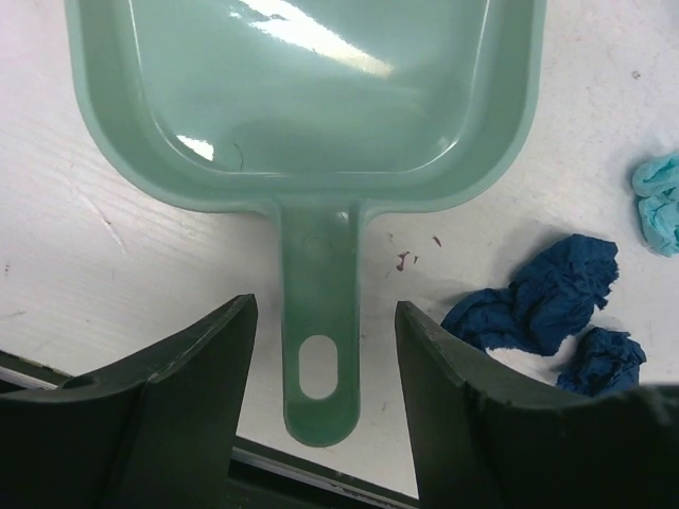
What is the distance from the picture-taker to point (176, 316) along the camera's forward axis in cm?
17.0

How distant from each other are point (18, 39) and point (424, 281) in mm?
167

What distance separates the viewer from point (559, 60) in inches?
6.02

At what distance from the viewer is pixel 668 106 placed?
0.532 feet

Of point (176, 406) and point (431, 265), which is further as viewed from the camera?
point (431, 265)

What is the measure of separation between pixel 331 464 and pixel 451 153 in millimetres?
153

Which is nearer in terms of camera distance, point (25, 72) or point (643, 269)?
point (25, 72)

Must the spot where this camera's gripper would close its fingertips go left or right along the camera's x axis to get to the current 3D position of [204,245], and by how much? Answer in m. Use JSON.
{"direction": "left", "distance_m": 0.047}

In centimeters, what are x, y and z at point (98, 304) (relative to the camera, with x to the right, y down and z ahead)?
(-9.5, 1.8, 16.5)

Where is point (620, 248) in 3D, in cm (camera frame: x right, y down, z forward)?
(12.3, -0.5, 18.0)

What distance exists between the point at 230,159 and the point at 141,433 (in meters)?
0.107

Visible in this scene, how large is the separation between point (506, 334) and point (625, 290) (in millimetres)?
66

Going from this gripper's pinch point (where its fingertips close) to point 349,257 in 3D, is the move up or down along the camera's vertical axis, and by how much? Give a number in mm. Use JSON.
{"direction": "up", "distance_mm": 18}

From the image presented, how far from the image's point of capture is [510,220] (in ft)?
0.560

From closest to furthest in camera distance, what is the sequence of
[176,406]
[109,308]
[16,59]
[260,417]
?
[176,406]
[16,59]
[109,308]
[260,417]

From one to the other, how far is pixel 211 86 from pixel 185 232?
5.4 centimetres

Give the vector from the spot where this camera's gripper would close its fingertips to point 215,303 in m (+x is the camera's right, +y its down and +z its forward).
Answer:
(-0.044, 0.001, 0.020)

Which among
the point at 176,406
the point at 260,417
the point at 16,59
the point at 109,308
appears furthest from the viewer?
the point at 260,417

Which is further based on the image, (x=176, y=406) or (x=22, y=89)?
(x=22, y=89)

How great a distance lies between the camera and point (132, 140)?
0.436 feet

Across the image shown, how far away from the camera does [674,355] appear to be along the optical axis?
0.658 ft

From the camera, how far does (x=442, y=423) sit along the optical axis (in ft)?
0.258

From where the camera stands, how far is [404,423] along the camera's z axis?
19.7 cm

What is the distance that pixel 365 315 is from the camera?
6.99 inches

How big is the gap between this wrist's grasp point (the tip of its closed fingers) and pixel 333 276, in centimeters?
2.1

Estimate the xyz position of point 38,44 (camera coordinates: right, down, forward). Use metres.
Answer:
(-0.098, -0.071, 0.135)

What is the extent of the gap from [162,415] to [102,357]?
0.383 feet
